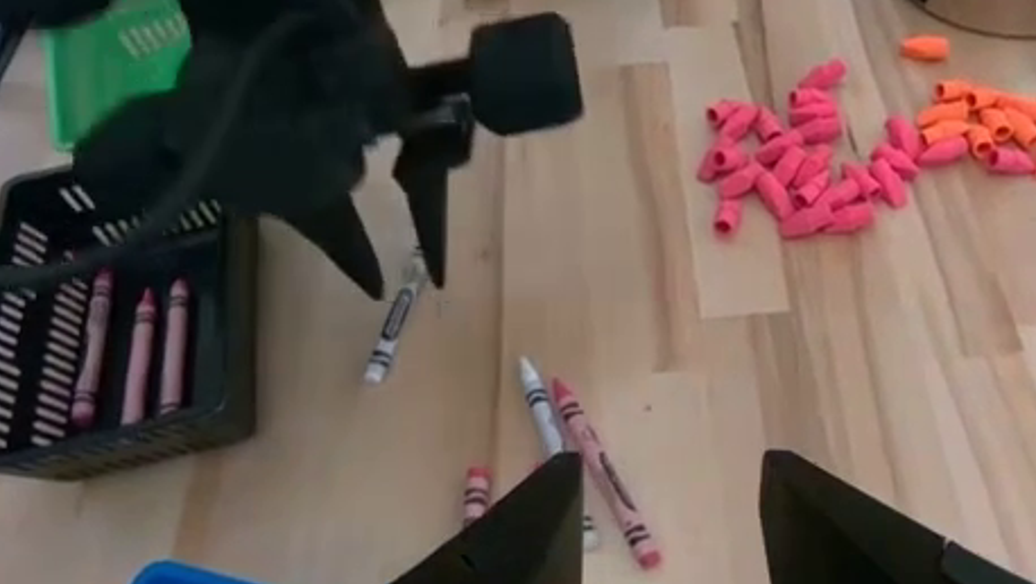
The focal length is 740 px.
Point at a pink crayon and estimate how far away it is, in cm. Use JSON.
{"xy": [639, 535], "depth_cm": 28.7}
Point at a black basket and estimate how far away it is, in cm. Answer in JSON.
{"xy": [10, 435], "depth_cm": 30.7}
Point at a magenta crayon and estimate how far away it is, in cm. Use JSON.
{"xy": [141, 356], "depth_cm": 34.7}
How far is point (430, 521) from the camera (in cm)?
30.4
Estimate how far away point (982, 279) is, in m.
0.339
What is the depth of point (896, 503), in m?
0.291
